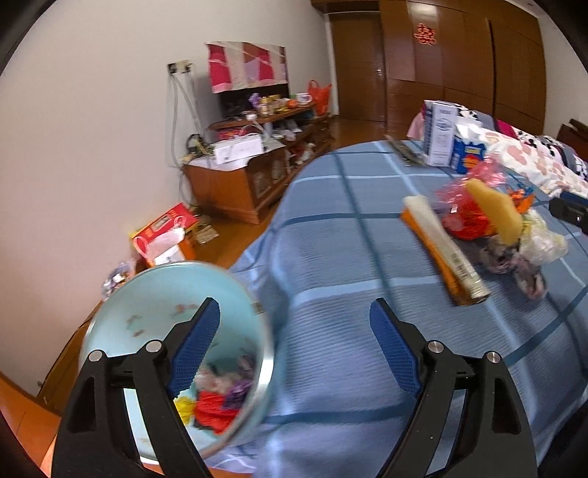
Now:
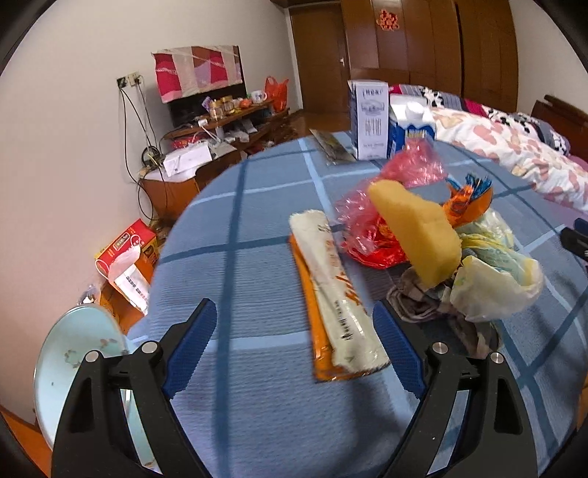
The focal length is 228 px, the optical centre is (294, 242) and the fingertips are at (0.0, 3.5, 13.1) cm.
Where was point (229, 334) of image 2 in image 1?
[385, 276]
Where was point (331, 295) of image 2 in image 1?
[448, 251]
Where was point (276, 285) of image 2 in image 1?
[403, 245]
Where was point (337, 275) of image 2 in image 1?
[449, 239]
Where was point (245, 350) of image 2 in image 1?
[403, 285]
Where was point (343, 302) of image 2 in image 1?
[459, 254]
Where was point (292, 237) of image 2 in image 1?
[406, 214]
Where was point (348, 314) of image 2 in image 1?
[463, 262]
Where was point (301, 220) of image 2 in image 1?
[416, 201]
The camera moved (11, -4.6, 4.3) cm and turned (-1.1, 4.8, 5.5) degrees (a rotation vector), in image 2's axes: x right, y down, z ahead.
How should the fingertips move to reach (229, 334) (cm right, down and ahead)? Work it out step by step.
Same point in image 1: (385, 276)
Lens distortion: too large to triangulate
Depth ≈ 14.6 cm
Right of the camera ≈ -4.6 cm
Down from the camera ≈ 6.5 cm
Offset = (right, down, depth) - fingertips = (-4.6, 6.5, 14.6) - (0.0, 3.5, 13.1) = (-4.6, 3.0, 1.5) cm
Between the fingers? no
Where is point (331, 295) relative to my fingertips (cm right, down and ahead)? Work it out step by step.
Same point in image 1: (448, 251)
Lens distortion: too large to triangulate
Depth ≈ 15.3 cm
Right of the camera = (x - centre x) · depth / focal length = (331 - 294) · 15.3 / 228 = 2.5 cm
Down from the camera = (y - centre y) · depth / focal length = (295 - 242) · 15.3 / 228 = 3.6 cm
Offset = (right, down, depth) - fingertips = (2.5, 3.6, 15.3) - (0.0, 3.5, 13.1) = (2.5, 0.1, 2.2) cm
Between the fingers? no
